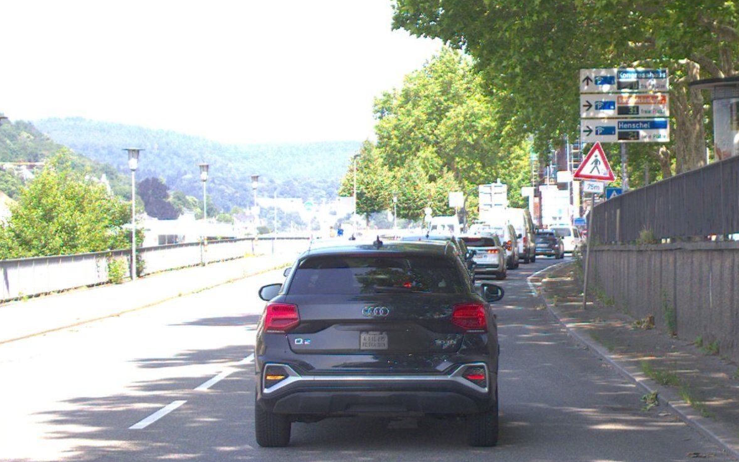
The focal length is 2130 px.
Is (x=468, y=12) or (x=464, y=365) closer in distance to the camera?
(x=464, y=365)

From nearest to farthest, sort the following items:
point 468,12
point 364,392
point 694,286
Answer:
point 364,392, point 694,286, point 468,12

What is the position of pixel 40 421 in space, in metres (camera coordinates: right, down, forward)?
(-2.82, 1.63, 18.41)

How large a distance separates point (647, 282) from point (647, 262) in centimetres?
56

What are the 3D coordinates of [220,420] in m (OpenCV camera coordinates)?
(-1.26, 1.59, 18.05)

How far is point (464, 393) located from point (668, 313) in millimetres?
18588

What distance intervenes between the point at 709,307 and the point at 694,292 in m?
1.89

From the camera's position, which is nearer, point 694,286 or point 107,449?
point 107,449

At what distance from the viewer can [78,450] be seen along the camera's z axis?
15.6m

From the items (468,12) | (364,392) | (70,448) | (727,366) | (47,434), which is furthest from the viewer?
(468,12)

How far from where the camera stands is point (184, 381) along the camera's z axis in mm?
23065

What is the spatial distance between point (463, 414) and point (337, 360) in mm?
960

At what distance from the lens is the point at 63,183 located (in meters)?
63.3

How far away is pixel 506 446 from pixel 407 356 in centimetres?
104

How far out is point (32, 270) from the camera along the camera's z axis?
50.8 meters

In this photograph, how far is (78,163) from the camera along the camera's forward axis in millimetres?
65672

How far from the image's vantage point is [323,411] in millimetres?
14909

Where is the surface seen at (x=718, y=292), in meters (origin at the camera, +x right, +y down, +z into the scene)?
(4.44, 0.77, 26.97)

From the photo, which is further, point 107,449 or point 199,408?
point 199,408

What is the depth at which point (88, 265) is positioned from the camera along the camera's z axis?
58438 millimetres

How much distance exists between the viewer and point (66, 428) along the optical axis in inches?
688

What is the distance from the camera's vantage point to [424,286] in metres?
14.9

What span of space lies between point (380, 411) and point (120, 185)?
57083 mm
